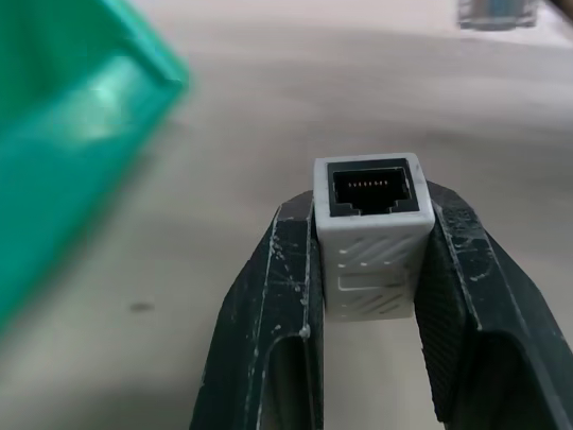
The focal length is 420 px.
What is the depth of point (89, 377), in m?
0.09
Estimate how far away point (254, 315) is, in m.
0.06
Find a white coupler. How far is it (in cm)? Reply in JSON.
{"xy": [372, 228], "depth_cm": 7.3}
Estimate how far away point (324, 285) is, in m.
0.08
